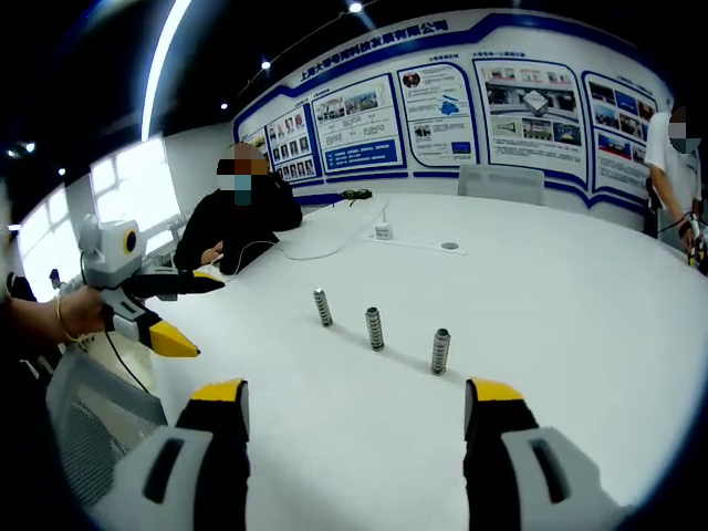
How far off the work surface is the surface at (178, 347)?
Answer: about 11.3 cm
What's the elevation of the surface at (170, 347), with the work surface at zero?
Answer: about 11.5 cm
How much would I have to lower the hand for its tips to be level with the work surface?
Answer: about 9.8 cm
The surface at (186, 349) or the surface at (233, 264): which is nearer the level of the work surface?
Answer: the surface at (233, 264)
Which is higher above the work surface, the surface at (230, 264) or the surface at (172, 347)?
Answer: the surface at (172, 347)
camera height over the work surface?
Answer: about 21.1 cm
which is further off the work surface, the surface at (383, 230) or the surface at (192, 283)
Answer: the surface at (192, 283)
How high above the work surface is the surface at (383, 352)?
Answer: about 0.0 cm
